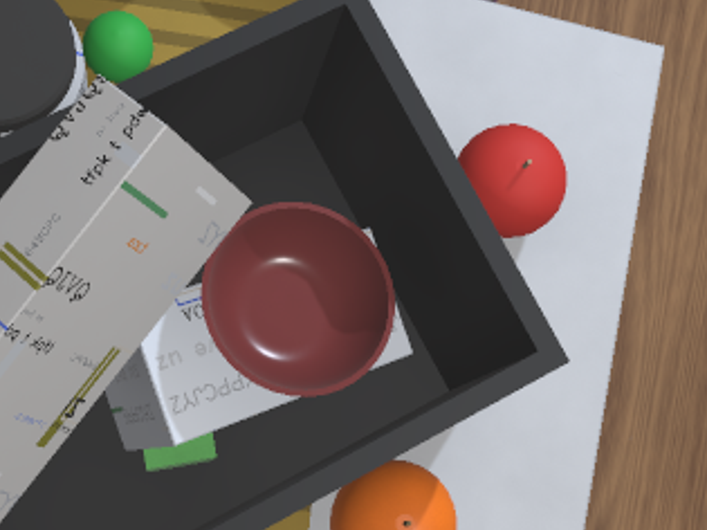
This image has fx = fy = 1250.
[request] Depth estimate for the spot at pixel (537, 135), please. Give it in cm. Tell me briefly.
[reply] Roughly 70.5 centimetres from the viewpoint.
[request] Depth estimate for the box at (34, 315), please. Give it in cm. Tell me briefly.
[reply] Roughly 48.5 centimetres from the viewpoint.
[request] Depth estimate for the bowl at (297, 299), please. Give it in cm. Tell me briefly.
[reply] Roughly 59.4 centimetres from the viewpoint.
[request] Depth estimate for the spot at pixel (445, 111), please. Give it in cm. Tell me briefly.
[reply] Roughly 75.4 centimetres from the viewpoint.
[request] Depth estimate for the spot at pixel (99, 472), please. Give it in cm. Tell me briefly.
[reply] Roughly 67.4 centimetres from the viewpoint.
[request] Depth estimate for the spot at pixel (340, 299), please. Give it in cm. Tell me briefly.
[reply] Roughly 59.9 centimetres from the viewpoint.
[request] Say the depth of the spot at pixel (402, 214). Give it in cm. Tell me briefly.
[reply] Close to 64.0 centimetres.
